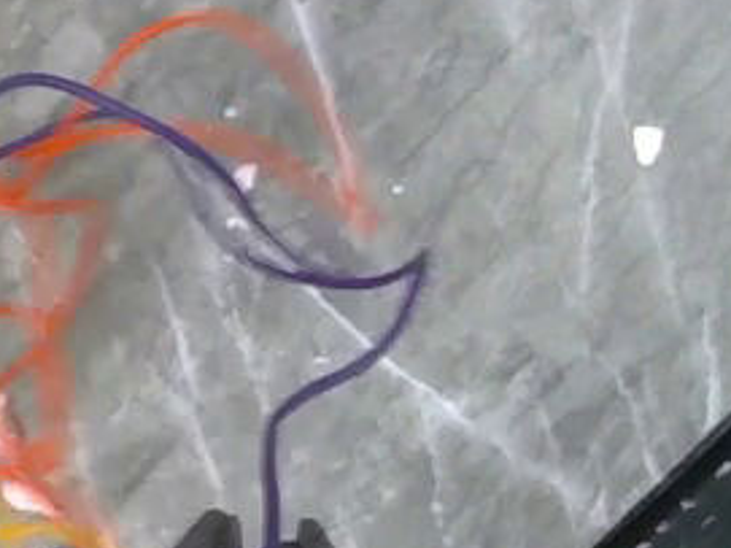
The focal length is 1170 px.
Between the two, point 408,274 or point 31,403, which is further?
point 408,274

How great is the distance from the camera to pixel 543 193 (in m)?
0.300

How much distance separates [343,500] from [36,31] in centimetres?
13.1

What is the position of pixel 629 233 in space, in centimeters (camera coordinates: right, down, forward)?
(6.8, -1.0, 30.7)

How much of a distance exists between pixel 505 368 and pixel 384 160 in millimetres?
61

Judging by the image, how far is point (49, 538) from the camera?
10.40 inches

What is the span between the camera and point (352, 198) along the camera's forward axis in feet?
0.933

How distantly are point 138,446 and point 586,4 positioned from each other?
0.155 meters

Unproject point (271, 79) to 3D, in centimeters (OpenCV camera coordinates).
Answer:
(-2.2, -4.5, 27.7)

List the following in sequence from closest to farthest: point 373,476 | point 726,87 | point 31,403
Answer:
1. point 31,403
2. point 373,476
3. point 726,87

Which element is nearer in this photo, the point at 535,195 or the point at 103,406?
the point at 103,406

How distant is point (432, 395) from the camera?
29.2cm

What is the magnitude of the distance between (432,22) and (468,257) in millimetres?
57

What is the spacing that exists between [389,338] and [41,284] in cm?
8.4

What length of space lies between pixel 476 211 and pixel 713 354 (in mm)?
79

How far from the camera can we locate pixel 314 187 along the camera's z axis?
28.1 cm

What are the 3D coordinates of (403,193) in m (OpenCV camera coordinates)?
(0.009, -0.019, 0.288)

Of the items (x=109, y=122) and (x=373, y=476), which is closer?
(x=109, y=122)

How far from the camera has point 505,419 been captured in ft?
0.980

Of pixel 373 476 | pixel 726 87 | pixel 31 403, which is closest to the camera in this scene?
pixel 31 403

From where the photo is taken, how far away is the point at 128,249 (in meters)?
0.268

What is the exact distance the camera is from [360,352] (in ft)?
0.938

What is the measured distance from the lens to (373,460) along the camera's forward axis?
0.945 feet
